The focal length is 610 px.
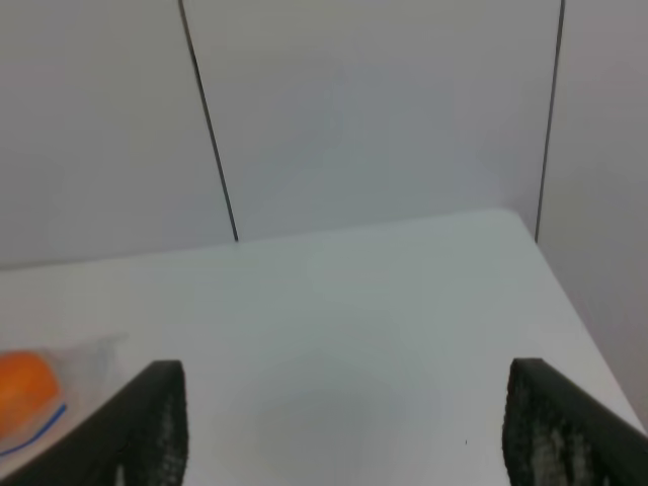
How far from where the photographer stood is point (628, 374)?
2.362 ft

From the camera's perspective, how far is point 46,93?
52.1 cm

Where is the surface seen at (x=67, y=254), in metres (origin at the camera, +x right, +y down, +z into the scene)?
(-0.261, 0.008, 0.631)

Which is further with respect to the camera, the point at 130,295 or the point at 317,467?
the point at 130,295

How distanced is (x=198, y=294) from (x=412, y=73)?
26.9cm

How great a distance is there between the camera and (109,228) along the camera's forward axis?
61.1cm

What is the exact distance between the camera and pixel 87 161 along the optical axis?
56.3 cm

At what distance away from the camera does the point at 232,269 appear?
578 millimetres

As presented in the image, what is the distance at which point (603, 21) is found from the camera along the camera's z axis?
0.482 metres

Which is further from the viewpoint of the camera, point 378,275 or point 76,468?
point 378,275

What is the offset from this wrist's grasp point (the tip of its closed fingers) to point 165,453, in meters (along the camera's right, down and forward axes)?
(-0.032, 0.005, -0.013)

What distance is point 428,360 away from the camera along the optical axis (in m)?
0.461

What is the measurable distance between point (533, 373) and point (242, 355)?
0.399 metres

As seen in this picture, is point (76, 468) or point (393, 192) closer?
point (76, 468)

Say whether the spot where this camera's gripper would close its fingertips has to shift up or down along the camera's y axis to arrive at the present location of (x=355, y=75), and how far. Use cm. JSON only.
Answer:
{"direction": "up", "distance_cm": 17.4}

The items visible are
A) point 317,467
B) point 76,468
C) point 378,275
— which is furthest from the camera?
point 378,275

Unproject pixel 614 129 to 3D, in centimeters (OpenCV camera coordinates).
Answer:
(25.5, -10.3, 53.8)

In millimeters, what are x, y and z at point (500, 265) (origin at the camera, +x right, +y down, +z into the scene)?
(157, 17, 538)

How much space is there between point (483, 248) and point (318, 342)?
0.599ft

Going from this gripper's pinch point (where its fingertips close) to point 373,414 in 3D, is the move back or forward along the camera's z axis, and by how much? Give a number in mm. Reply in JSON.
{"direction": "forward", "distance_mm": 308}

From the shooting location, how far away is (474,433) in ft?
1.330

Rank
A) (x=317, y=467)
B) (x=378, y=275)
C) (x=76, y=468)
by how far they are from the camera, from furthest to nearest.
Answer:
(x=378, y=275), (x=317, y=467), (x=76, y=468)

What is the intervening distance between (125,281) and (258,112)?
20.6 centimetres

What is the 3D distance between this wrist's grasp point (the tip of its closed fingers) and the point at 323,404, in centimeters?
33.1

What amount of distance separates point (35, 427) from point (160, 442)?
41.9cm

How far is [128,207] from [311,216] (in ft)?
0.584

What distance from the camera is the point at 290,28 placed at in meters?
0.487
